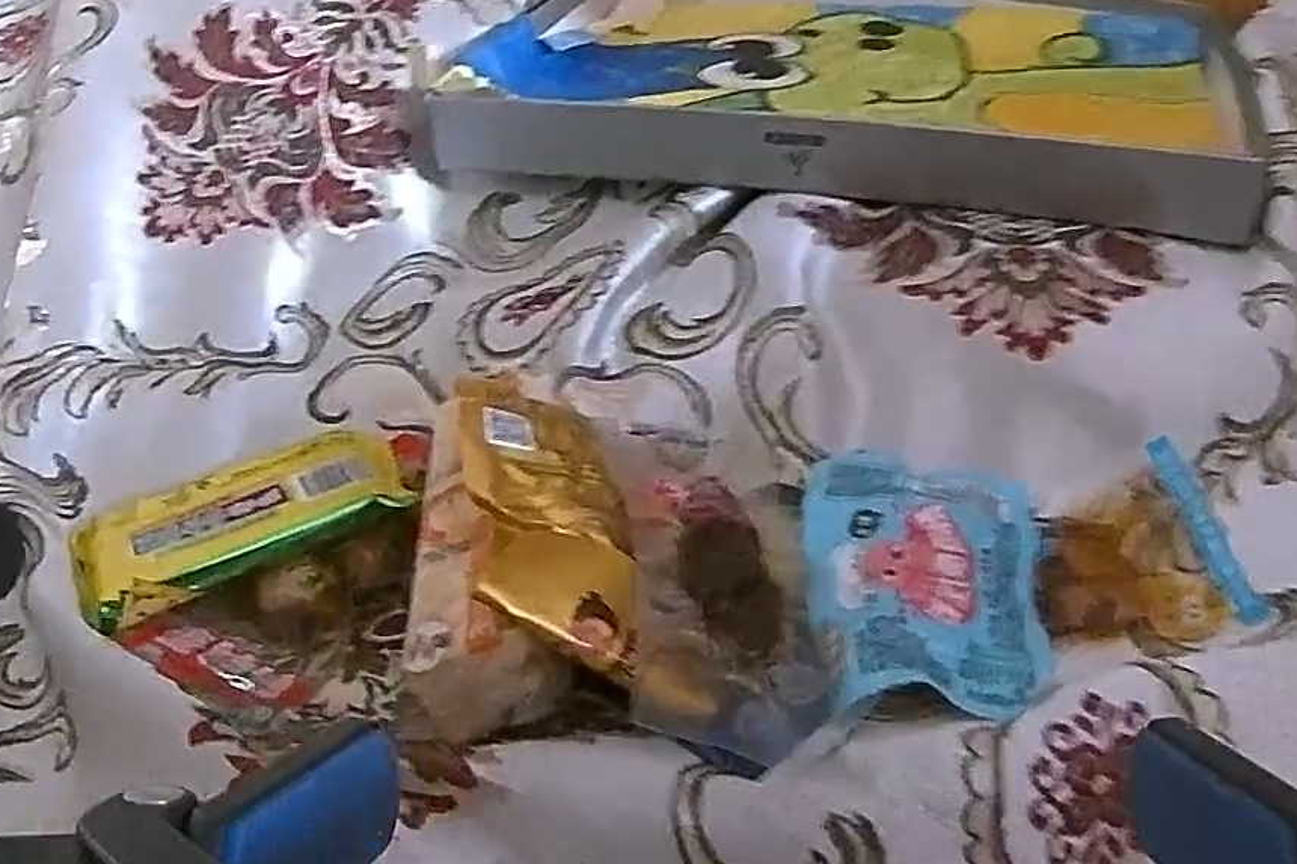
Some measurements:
What's the grasp width for the gold packet at pixel 552,558?
a) 80 mm b) 38 mm
Answer: b
What's the depth of the gold packet at pixel 552,558 in this frame?
a) 267 mm b) 485 mm
Answer: a
What's the distance to the light-blue packet at pixel 920,564 from the camera position?
a) 290 mm b) 137 mm c) 613 mm
Answer: a
Can you tell how far the yellow packet at pixel 159,551 is from the camera?
a) 151 mm b) 598 mm c) 300 mm
Answer: c
